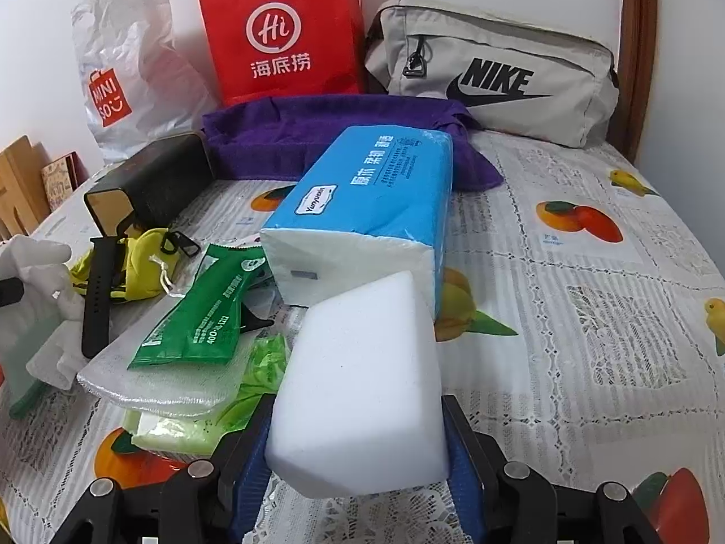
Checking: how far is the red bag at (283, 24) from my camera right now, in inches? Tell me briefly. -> It's 14.4 inches away.
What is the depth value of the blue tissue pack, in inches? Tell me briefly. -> Close to 6.3 inches.
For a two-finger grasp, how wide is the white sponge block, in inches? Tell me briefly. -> I'd say 2.0 inches.
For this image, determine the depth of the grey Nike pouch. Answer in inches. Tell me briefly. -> About 13.2 inches from the camera.
